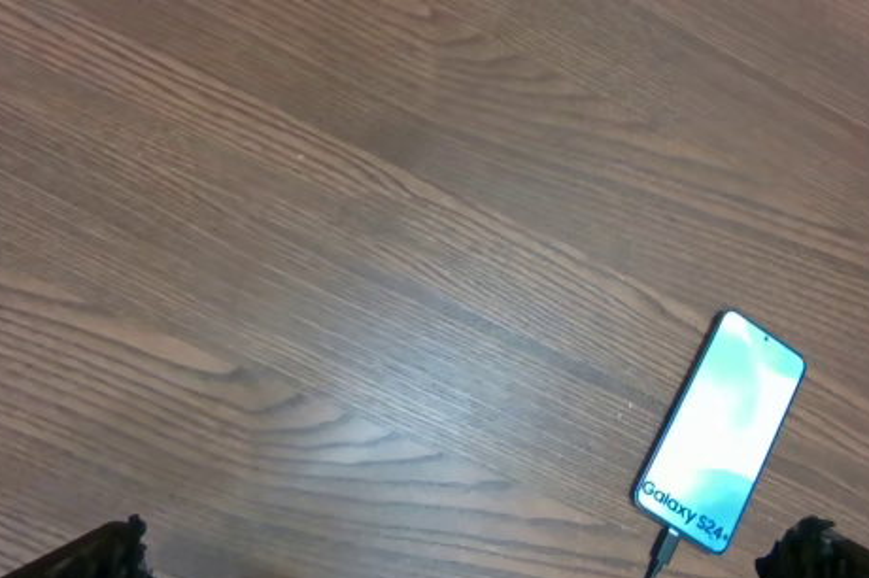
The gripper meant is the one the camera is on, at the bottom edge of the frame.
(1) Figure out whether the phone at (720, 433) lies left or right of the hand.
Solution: right
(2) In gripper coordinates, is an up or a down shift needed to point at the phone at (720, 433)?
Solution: down
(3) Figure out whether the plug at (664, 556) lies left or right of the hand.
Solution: right
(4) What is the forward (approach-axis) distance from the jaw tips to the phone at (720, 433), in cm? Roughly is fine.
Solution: 28 cm
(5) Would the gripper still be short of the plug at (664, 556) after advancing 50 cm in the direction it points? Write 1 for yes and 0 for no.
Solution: 0
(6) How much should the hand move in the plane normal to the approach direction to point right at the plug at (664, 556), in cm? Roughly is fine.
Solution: right by 15 cm, down by 23 cm
